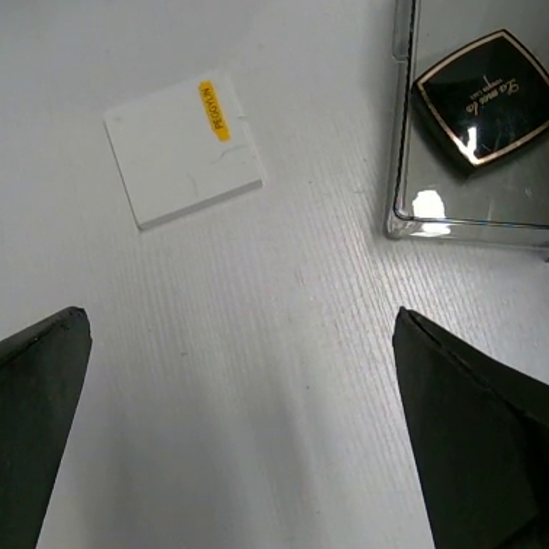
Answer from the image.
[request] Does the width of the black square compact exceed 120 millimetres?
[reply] no
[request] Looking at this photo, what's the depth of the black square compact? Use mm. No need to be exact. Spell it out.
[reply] three hundred ten millimetres
